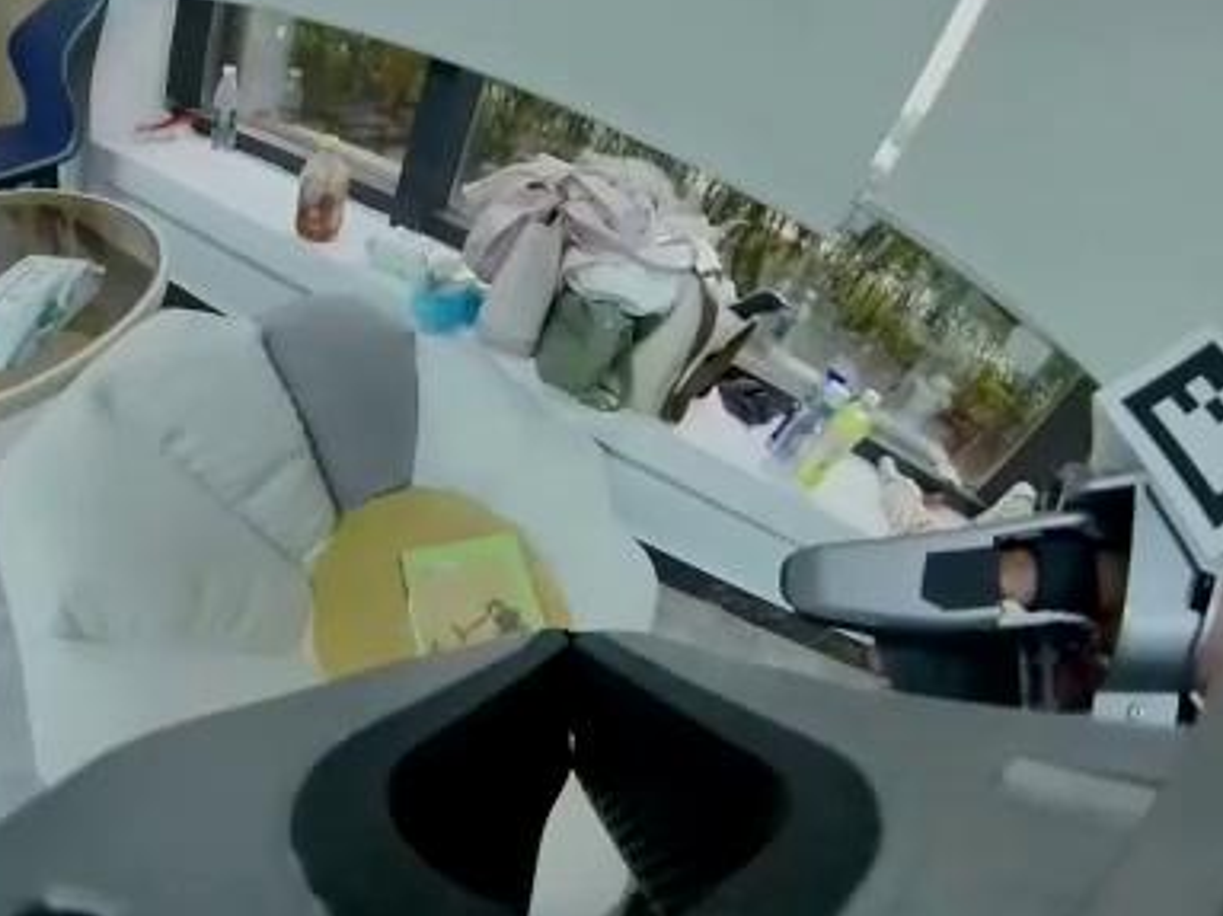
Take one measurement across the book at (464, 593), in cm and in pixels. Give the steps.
Physical size ~ 16.1 cm
Edges: (410, 604), (533, 579)
Size in pixels = sqrt((533 - 410)**2 + (604 - 579)**2) = 126 px
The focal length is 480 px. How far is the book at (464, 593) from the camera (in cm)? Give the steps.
Distance = focal length * physical size / size in pixels = 480 * 16.1 / 126 = 61.3 cm
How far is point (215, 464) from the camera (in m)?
0.486
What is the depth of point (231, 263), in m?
0.934
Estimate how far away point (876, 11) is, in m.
0.587
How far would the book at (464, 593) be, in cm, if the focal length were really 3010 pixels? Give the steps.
Distance = focal length * physical size / size in pixels = 3010 * 16.1 / 126 = 384.6 cm
